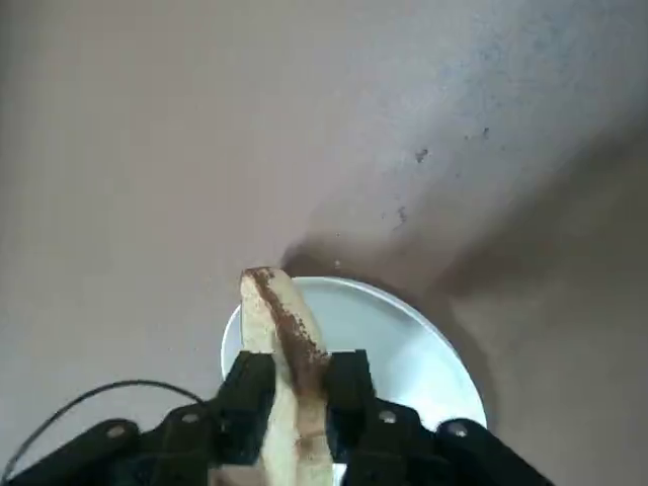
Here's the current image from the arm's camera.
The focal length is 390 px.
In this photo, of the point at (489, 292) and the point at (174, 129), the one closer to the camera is the point at (489, 292).
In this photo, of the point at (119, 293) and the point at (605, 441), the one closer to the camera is the point at (605, 441).
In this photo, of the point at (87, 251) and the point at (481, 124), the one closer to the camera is the point at (481, 124).
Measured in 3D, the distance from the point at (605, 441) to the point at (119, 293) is 37 centimetres.
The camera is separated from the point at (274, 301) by 16 centimetres.
